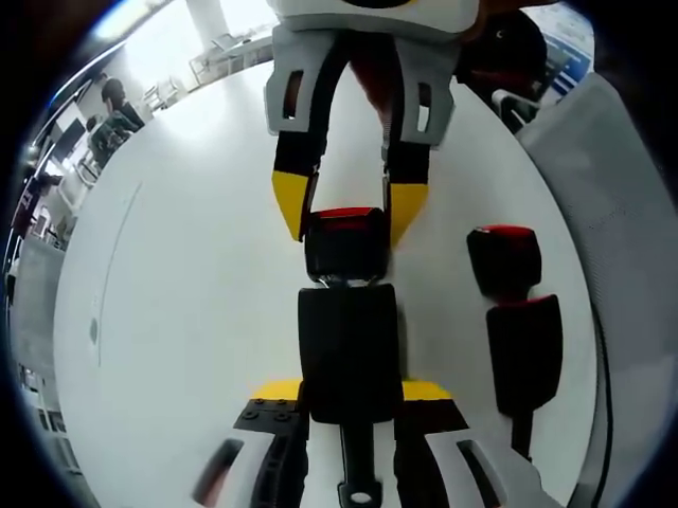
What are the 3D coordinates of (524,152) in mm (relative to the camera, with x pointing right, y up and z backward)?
(214, 140, -181)

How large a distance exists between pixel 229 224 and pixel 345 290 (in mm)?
122

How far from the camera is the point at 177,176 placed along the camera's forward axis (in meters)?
0.20

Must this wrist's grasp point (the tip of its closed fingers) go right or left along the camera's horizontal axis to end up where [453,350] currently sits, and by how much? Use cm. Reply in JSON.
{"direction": "right", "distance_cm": 6.3}

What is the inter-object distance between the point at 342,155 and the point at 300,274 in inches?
4.51

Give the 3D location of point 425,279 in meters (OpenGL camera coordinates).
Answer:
(0.050, -0.007, -0.139)

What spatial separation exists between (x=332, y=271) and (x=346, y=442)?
0.10 metres

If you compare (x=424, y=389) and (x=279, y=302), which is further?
(x=279, y=302)

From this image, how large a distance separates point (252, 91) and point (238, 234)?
0.30 meters

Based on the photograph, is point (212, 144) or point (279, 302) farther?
point (212, 144)

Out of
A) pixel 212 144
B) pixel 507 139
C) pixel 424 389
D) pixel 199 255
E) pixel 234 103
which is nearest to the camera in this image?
pixel 424 389

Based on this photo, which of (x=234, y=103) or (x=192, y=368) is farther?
(x=234, y=103)

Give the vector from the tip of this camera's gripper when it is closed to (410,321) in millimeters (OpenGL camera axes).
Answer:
(35, 26, -16)

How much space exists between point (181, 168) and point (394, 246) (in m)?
0.27

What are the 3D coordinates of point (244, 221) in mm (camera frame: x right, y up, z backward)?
(-83, 38, -165)

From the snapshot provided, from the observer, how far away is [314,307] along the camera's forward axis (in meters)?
0.11

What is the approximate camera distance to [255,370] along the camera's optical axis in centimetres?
12.6

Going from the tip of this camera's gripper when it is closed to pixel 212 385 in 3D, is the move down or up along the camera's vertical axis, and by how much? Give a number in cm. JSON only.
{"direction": "down", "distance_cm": 2.5}

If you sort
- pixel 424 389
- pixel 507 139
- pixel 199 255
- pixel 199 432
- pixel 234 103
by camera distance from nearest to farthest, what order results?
1. pixel 424 389
2. pixel 199 432
3. pixel 199 255
4. pixel 507 139
5. pixel 234 103

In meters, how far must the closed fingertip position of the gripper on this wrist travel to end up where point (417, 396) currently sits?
0.04

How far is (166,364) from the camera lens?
128 millimetres

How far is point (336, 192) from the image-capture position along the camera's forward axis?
0.550 feet

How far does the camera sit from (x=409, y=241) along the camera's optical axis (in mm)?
149

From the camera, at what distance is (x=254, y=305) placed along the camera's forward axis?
0.14 meters

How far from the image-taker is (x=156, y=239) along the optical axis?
0.17 metres

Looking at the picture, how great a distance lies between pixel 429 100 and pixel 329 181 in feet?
0.34

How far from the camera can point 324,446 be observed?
10.7 centimetres
